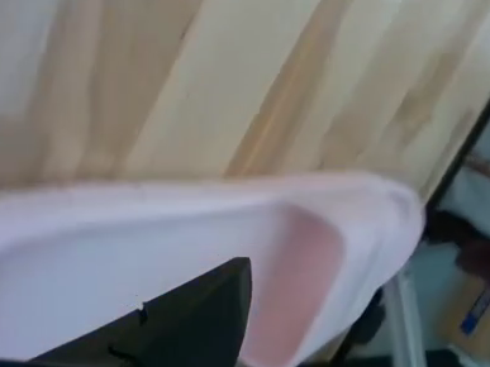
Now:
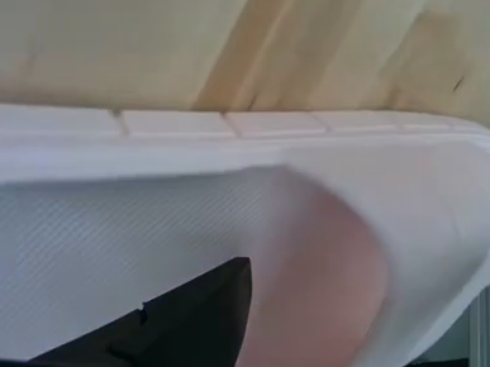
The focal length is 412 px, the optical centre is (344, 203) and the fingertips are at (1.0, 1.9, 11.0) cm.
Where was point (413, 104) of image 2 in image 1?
[334, 167]
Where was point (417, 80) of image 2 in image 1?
[334, 155]
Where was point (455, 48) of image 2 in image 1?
[353, 136]
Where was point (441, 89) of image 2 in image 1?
[348, 158]
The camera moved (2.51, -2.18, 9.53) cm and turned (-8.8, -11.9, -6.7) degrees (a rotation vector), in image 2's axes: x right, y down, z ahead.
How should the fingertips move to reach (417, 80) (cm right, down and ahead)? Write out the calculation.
In image 1: (334, 155)
Lens distortion: small
Without the rotation = (334, 155) rotated by (8.8, 11.9, 6.7) degrees = (431, 92)
Disparity in x = 431 - 417 = 14 px
Pixels from centre = 431 - 344 = 87 px
Depth = (focal length · move right - pixels from centre · move ahead) / disparity = (412 · 2.51 - 87 · 9.53) / 14 = (1034.12 - 829.11) / 14 = 205.01 / 14 = 14.6 cm
Right of the camera = (x - centre x) · depth / focal length = (417 - 344) · 14.6 / 412 = 2.6 cm
Down from the camera = (y - centre y) · depth / focal length = (80 - 203) · 14.6 / 412 = -4.4 cm
Offset = (right, down, depth) - fingertips = (2.6, -4.4, 14.6) - (1.0, 1.9, 11.0) = (1.6, -6.3, 3.6) cm
If I closed now, would that point be between the fingertips? no
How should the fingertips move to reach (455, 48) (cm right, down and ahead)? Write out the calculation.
In image 1: (353, 136)
Lens distortion: small
Without the rotation = (353, 136) rotated by (8.8, 11.9, 6.7) degrees = (455, 73)
Disparity in y = 73 - 48 = 25 px
Pixels from centre = 73 - 203 = -130 px
Depth = (focal length · move down - pixels from centre · move ahead) / disparity = (412 · (-2.18) - (-130) · 9.53) / 25 = (-898.16 - (-1238.9)) / 25 = 340.74 / 25 = 13.6 cm
Right of the camera = (x - centre x) · depth / focal length = (455 - 344) · 13.6 / 412 = 3.7 cm
Down from the camera = (y - centre y) · depth / focal length = (48 - 203) · 13.6 / 412 = -5.1 cm
Offset = (right, down, depth) - fingertips = (3.7, -5.1, 13.6) - (1.0, 1.9, 11.0) = (2.7, -7.0, 2.6) cm
If I closed now, would that point be between the fingertips? no
